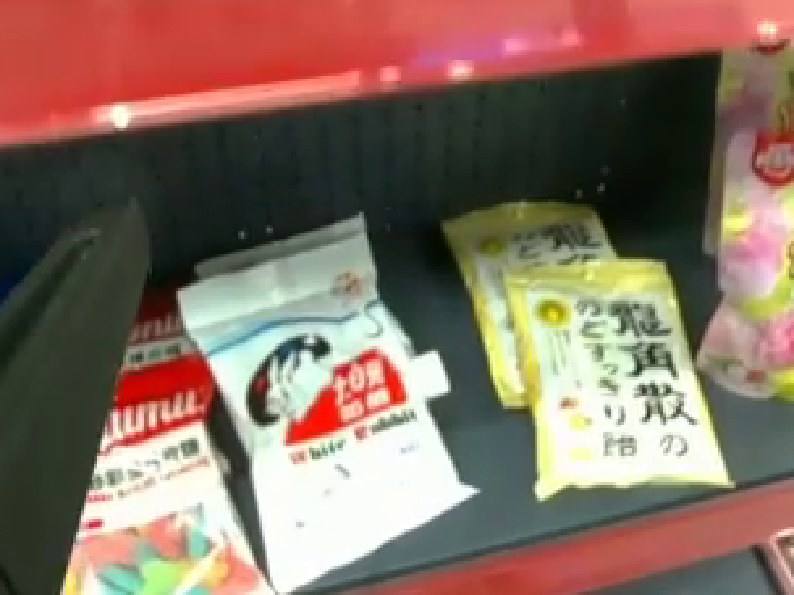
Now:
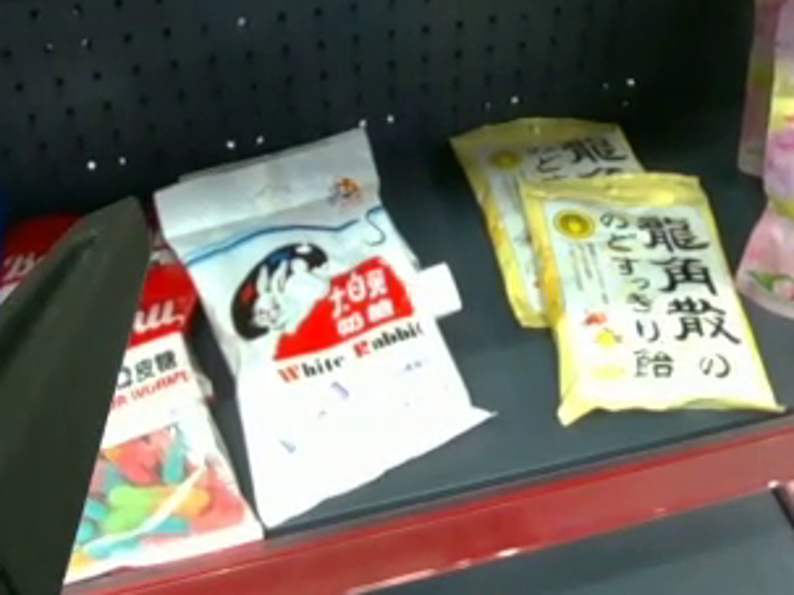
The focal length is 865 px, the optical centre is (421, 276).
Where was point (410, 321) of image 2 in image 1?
[404, 407]
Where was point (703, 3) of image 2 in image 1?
[670, 104]
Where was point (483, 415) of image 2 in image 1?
[469, 492]
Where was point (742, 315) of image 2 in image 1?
[701, 397]
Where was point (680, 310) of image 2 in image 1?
[644, 394]
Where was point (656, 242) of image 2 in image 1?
[625, 328]
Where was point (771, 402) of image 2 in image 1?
[724, 478]
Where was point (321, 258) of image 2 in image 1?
[325, 348]
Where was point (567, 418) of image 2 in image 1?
[543, 494]
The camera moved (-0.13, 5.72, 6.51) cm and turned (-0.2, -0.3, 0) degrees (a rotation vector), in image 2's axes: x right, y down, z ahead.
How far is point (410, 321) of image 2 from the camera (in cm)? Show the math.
Same point in image 1: (404, 407)
Lens distortion: small
Without the rotation = (404, 407) rotated by (0.2, 0.3, 0) degrees = (409, 404)
Shift in y = 404 - 321 = 83 px
Pixels from centre = 404 - 276 = 128 px
Depth = (focal length · move down - pixels from centre · move ahead) / shift = (865 · 5.72 - 128 · 6.51) / 83 = (4947.8 - 833.28) / 83 = 4114.52 / 83 = 49.6 cm
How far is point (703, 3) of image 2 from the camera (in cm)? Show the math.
Same point in image 1: (670, 104)
Lens distortion: small
Without the rotation = (670, 104) rotated by (0.2, 0.3, 0) degrees = (675, 101)
Shift in y = 101 - 3 = 98 px
Pixels from centre = 101 - 276 = -175 px
Depth = (focal length · move down - pixels from centre · move ahead) / shift = (865 · 5.72 - (-175) · 6.51) / 98 = (4947.8 - (-1139.25)) / 98 = 6087.05 / 98 = 62.1 cm
